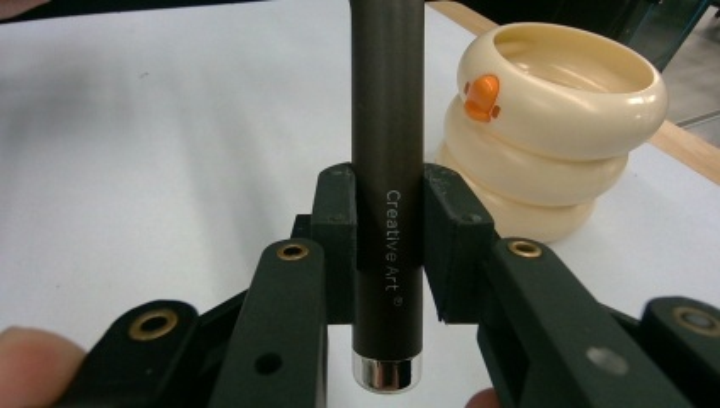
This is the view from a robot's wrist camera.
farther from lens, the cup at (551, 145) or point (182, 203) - Point (182, 203).
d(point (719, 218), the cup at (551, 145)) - 186 millimeters.
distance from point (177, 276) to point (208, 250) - 21 millimeters.
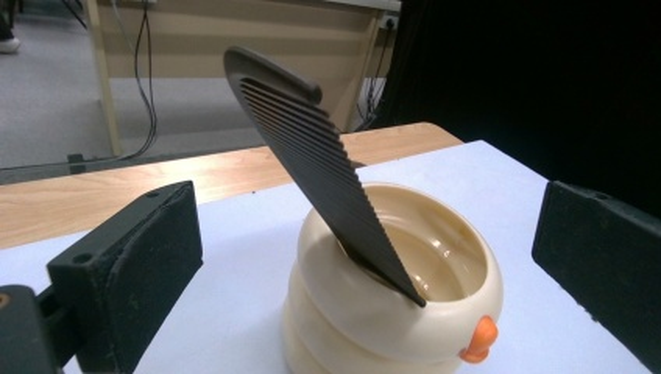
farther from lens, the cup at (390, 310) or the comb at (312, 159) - The cup.
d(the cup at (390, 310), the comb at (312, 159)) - 77 millimeters.
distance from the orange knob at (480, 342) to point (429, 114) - 1416 millimeters.
